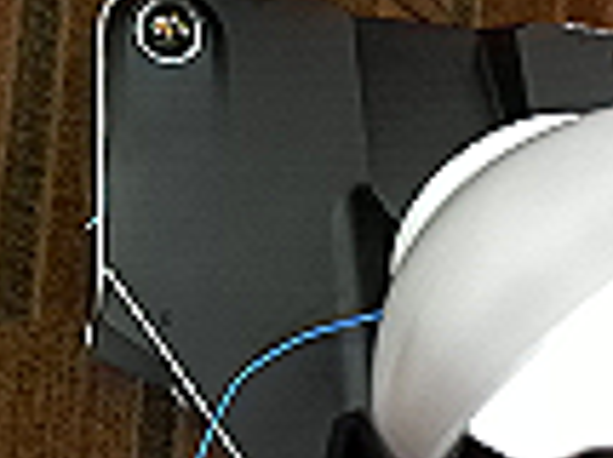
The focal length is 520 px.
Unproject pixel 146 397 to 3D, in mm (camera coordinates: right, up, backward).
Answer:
(-214, -226, -701)

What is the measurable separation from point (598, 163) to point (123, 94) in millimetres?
373

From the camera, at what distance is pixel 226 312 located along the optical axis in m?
0.409

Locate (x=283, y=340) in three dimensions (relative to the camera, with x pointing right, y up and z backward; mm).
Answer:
(-18, -87, -408)

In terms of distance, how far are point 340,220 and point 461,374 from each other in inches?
13.60

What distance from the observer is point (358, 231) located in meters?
0.435

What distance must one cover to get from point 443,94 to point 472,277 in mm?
490

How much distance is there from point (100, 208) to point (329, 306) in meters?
0.191

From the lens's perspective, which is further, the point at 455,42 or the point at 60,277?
the point at 60,277

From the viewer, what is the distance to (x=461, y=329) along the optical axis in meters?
0.114

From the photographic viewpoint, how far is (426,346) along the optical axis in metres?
0.123

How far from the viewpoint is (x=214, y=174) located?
0.442 m

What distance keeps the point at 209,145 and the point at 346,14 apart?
0.189 m

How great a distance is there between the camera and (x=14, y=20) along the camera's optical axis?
0.668m

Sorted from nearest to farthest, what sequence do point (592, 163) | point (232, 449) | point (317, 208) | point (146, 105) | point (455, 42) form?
point (592, 163) → point (232, 449) → point (146, 105) → point (317, 208) → point (455, 42)

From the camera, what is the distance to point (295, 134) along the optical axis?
466 millimetres

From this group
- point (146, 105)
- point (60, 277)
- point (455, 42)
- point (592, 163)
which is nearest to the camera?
point (592, 163)

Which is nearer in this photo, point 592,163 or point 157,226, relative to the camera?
point 592,163

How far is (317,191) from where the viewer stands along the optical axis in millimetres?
463

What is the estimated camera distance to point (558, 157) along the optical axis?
0.130 m

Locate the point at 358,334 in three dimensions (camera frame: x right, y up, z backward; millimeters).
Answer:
(40, -82, -407)

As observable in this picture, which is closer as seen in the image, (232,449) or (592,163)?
(592,163)

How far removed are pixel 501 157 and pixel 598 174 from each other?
0.042m
